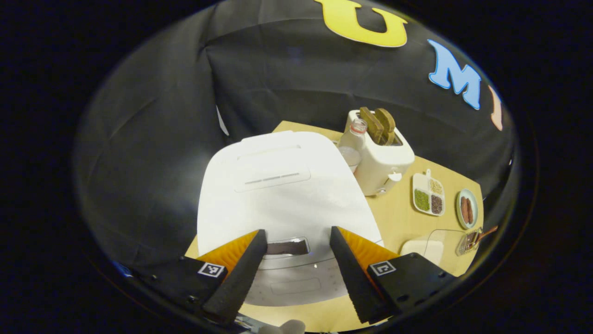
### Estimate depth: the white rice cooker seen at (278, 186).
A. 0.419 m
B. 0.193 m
B

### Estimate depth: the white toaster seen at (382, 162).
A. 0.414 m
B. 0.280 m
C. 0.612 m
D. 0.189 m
B

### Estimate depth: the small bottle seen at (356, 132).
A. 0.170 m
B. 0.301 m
B

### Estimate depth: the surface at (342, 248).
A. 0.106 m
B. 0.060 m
A

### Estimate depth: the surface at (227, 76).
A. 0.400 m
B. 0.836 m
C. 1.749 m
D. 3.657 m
A

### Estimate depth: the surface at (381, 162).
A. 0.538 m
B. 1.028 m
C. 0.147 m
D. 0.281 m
D

